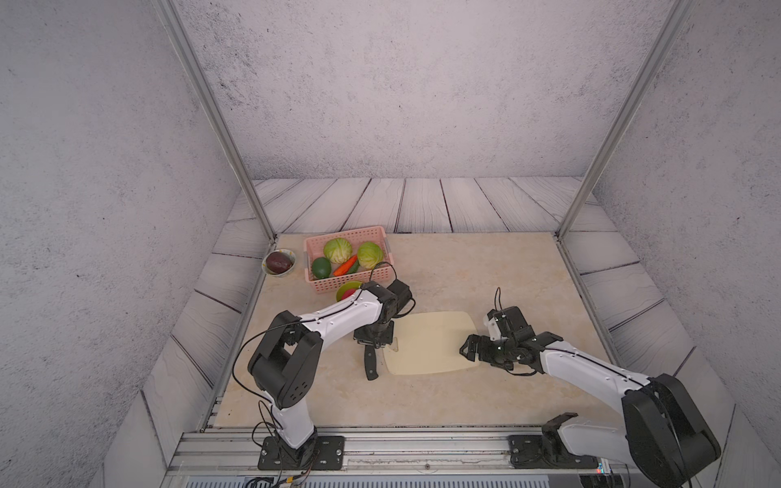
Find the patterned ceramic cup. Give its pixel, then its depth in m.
(278, 262), 1.065 m
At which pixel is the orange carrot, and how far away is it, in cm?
(346, 265), 111.1 cm
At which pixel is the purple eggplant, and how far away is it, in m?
(277, 262), 1.068 m
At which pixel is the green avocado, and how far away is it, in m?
(321, 268), 1.070 m
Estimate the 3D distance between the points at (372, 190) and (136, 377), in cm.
82.0
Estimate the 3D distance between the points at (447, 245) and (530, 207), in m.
0.347
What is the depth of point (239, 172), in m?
1.025
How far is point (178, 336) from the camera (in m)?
0.749
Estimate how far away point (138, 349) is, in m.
0.638
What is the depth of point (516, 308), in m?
0.716
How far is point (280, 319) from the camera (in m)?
0.497
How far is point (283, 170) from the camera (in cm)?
105.9
